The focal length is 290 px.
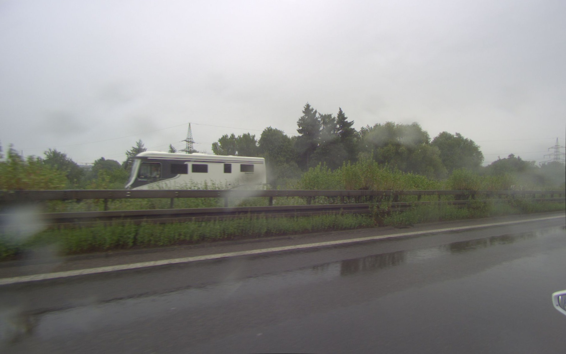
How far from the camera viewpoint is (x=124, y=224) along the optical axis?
5.96 m

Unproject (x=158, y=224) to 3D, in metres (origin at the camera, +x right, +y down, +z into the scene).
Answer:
(-2.76, 0.94, 6.30)

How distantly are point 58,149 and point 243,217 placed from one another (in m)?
45.4

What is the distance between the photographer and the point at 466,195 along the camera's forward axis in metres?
12.6

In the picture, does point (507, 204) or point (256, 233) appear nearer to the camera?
point (256, 233)

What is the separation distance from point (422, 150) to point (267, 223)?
54589 millimetres

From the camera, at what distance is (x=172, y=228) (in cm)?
642

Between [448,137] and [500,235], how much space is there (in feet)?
210

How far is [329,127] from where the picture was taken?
6427 centimetres

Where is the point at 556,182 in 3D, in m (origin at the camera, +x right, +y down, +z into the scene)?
(18.97, 0.23, 20.32)

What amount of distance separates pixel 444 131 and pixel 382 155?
29705mm

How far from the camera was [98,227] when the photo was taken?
565cm

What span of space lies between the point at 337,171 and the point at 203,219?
6.33m

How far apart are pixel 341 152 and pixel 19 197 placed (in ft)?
178

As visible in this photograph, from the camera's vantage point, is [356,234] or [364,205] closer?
[356,234]

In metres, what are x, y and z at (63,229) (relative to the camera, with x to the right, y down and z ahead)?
(-4.20, 0.91, 5.49)

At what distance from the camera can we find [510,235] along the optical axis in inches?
596

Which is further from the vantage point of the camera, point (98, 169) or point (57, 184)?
point (98, 169)

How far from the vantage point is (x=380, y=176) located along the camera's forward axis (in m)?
10.8

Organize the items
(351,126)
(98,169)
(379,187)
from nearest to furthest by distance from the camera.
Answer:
(98,169) < (379,187) < (351,126)

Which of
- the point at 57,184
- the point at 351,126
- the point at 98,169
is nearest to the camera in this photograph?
the point at 57,184

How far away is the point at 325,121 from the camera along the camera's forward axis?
67.2 metres

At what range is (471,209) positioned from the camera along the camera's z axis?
12.6 meters
